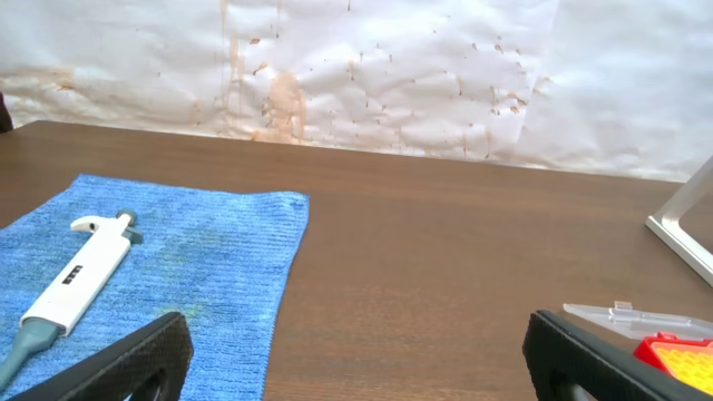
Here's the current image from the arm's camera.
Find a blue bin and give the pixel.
Not in frame.

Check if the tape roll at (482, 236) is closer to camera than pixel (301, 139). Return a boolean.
No tape roll in view.

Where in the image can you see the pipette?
(76, 276)

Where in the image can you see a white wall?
(389, 67)

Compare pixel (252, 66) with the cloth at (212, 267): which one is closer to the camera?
The cloth at (212, 267).

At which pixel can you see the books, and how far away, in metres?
Not in view.

